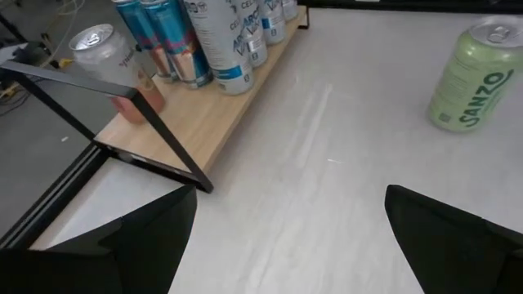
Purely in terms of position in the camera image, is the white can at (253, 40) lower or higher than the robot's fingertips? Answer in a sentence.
The white can at (253, 40) is higher in the camera image.
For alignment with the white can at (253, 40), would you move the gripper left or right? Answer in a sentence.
Measured against the claw, the white can at (253, 40) lies left.
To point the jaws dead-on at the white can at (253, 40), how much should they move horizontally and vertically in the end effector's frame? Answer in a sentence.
To line the gripper up with the white can at (253, 40) in its own frame, it should move 0.026 meters to the left and 0.074 meters up.
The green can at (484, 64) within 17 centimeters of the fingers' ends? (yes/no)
No.
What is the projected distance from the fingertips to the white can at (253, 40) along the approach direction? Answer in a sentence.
Along where the gripper points, the separation between its tips and the white can at (253, 40) is 0.310 meters.
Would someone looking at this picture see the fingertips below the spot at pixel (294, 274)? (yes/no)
No.
